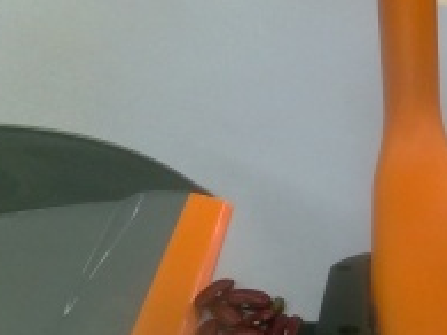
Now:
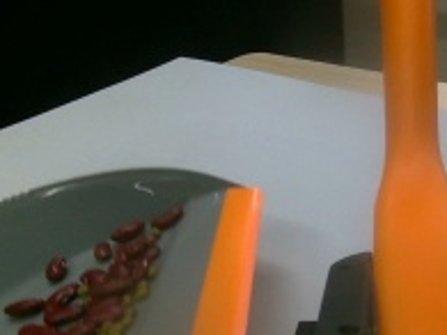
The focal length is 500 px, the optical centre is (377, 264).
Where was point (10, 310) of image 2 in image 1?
moved
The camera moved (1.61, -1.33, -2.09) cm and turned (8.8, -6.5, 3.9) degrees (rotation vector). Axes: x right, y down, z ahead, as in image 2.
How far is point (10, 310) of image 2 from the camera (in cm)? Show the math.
In image 1: it moved, so can't triangulate
Depth by eye: about 21.1 cm
